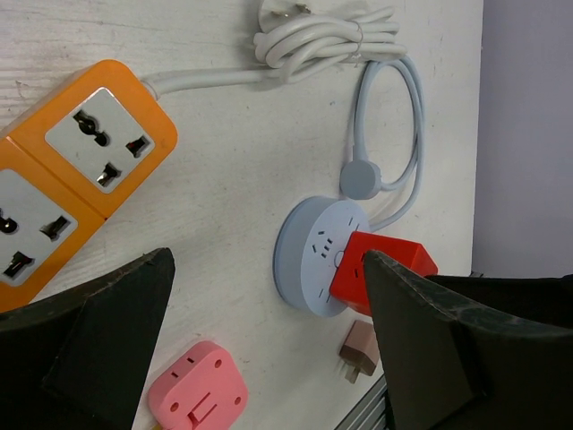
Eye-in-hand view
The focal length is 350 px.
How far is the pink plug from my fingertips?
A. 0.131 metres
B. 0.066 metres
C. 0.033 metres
A.
